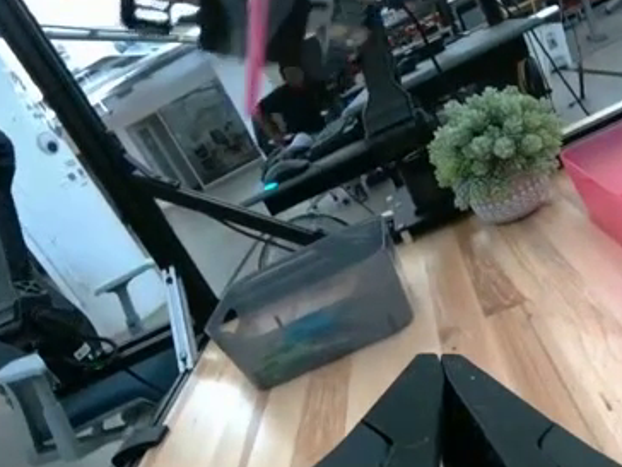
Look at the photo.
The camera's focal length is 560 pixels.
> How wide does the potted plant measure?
13.4 centimetres or so.
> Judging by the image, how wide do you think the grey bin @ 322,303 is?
Maybe 18.8 centimetres.
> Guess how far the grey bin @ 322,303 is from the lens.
Somewhere near 52.8 centimetres.
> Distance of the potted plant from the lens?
I'd estimate 56.5 centimetres.
